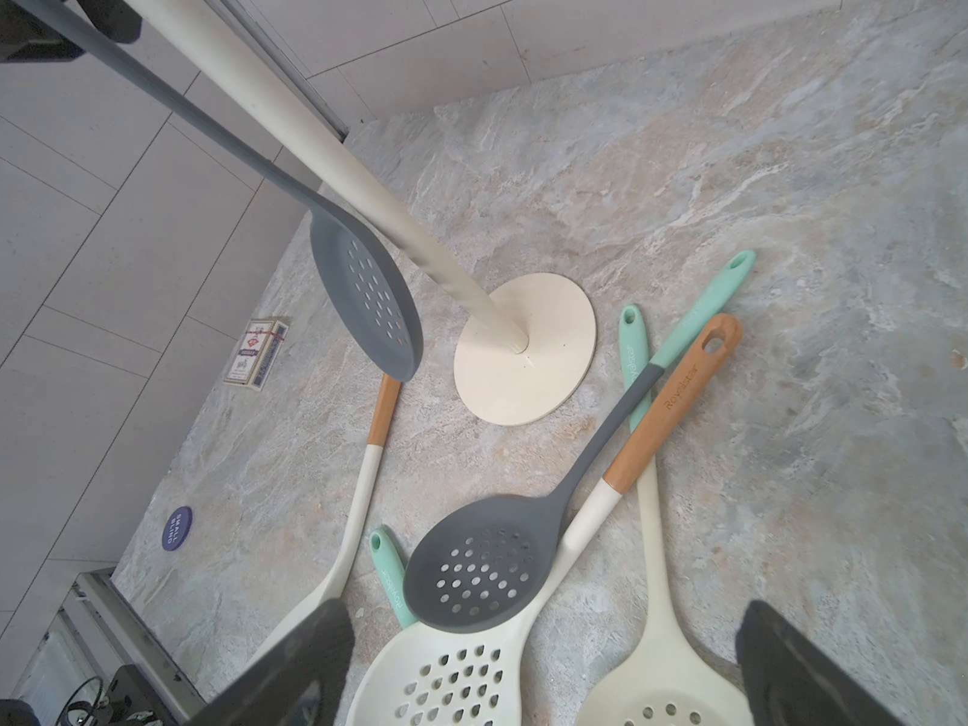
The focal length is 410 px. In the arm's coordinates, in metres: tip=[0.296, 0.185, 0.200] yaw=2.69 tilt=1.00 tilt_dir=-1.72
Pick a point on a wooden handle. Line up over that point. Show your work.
Wooden handle: pixel (699, 366)
Where the gripper would land: (674, 613)
Error right in the picture ~ 0.039 m
Error up in the picture ~ 0.128 m
Picture right, in the arm's axes = (cos(yaw), sin(yaw)) = (cos(2.69), sin(2.69)) = (-0.900, 0.436)
Picture up, in the arm's axes = (-sin(yaw), cos(yaw)) = (-0.436, -0.900)
Move = error right * picture right + error up * picture up = 0.039 * (-0.900, 0.436) + 0.128 * (-0.436, -0.900) = (-0.091, -0.098) m
Goal = tip + move = (0.296, 0.185) + (-0.091, -0.098) = (0.205, 0.087) m
Distance to move = sqrt((-0.091)**2 + (-0.098)**2) = 0.134 m
Lined up before the move (within 0.02 m)? 0.134 >= 0.02, so no
